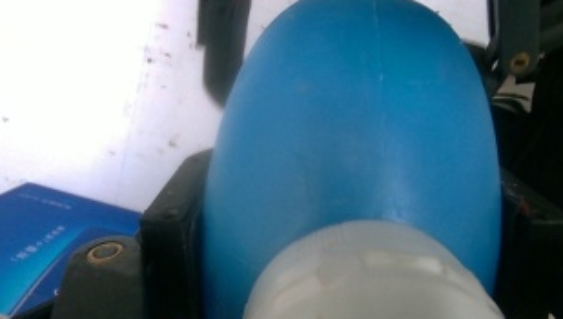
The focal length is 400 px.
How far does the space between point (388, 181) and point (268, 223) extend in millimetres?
22

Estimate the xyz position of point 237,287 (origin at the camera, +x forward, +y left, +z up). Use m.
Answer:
(0.072, 0.008, -0.023)

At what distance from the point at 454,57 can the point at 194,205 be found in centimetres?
5.9

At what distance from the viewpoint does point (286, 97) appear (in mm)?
71

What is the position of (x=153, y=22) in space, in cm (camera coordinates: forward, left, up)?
(33.8, 10.9, 11.7)

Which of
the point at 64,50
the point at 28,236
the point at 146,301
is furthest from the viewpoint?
the point at 64,50

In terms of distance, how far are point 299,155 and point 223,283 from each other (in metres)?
0.028

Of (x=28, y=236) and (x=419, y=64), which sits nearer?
(x=419, y=64)

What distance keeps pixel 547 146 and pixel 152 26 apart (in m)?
0.423

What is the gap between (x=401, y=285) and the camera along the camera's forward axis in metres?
0.050

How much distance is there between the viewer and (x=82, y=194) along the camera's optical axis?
38.8 cm

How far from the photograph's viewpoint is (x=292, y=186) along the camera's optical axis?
0.224 feet

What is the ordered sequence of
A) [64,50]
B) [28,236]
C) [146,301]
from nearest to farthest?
[146,301]
[28,236]
[64,50]

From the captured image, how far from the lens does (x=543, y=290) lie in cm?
7.3

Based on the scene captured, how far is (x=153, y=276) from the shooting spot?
0.076 m

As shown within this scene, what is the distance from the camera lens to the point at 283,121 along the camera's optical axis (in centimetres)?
7.0

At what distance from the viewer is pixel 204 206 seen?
3.16 inches

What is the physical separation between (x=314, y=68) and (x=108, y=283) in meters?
0.049

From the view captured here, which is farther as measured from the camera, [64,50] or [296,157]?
[64,50]

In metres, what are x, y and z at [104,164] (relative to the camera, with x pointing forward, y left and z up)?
(0.377, 0.166, -0.005)

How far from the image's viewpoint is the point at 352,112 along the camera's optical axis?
6.8cm

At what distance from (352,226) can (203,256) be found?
0.106 ft

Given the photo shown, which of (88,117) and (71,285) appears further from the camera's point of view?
(88,117)
